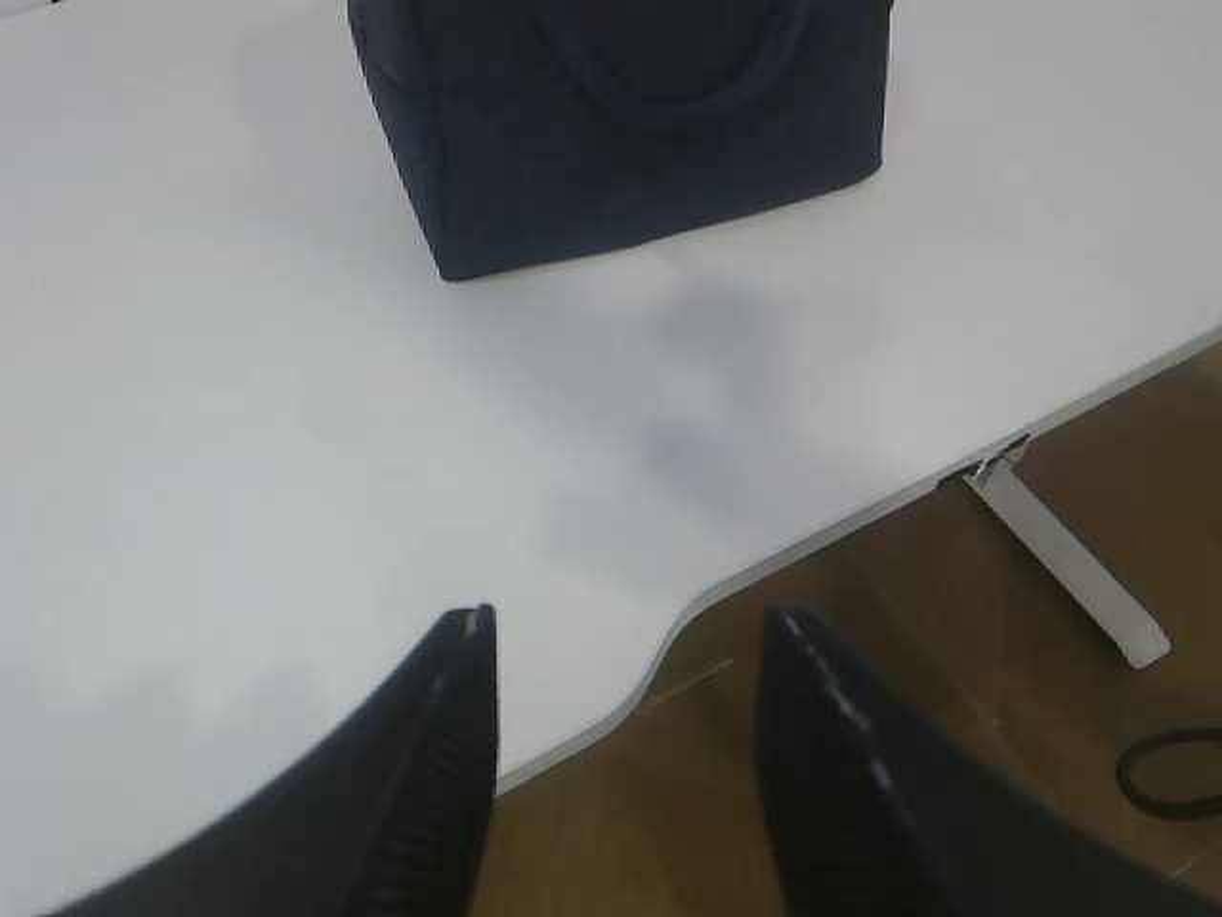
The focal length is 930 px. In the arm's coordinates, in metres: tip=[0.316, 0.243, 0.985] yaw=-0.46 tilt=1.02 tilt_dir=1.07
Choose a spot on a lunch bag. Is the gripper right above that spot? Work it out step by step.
Lunch bag: pixel (631, 117)
Going straight down, the gripper lands: below the picture
Gap right in the picture ≈ 0.010 m
Gap up in the picture ≈ 0.315 m
Picture right, in the arm's axes = (cos(yaw), sin(yaw)) = (cos(-0.46), sin(-0.46)) = (0.896, -0.444)
Picture up, in the arm's axes = (-sin(yaw), cos(yaw)) = (0.444, 0.896)
Move = gap right × picture right + gap up × picture up = 0.010 × (0.896, -0.444) + 0.315 × (0.444, 0.896) = (0.149, 0.278) m
Goal = tip + move = (0.316, 0.243) + (0.149, 0.278) = (0.465, 0.521) m
Distance to move = √(0.149² + 0.278²) = 0.315 m
Lined up (within 0.02 m)? 0.315 ≥ 0.02, so no
